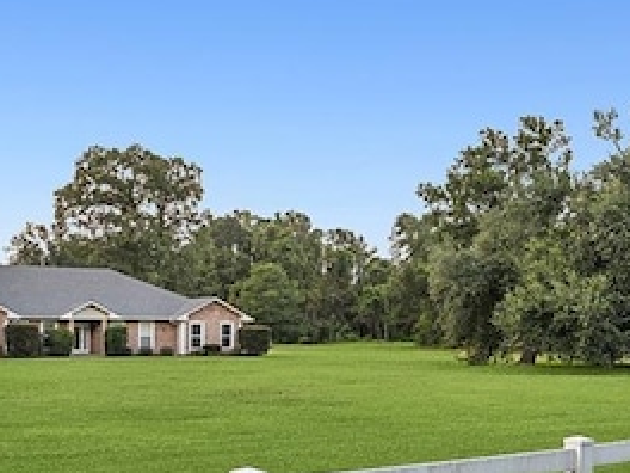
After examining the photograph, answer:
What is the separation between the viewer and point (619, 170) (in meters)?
46.8

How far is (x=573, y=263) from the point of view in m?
44.2

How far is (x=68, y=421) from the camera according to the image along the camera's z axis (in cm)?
1970

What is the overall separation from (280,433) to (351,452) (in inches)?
113

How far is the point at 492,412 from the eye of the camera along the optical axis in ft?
71.4

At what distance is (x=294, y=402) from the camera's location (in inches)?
949

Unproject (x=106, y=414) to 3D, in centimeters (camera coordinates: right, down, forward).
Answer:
(-421, 359, 2113)

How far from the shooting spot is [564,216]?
48.0m

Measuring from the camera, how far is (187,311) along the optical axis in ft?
212

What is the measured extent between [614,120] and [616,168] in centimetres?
838

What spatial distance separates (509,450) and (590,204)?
103 ft

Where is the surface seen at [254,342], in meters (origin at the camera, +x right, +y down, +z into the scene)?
(-3.63, 6.34, 62.69)

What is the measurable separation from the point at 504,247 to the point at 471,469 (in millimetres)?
43790

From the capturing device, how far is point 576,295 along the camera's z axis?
41698 millimetres

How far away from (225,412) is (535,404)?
7.02 metres

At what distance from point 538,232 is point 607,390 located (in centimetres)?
2127

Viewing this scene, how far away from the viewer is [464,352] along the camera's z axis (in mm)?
54720

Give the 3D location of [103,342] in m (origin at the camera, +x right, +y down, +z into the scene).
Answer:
(-12.19, 6.15, 60.72)
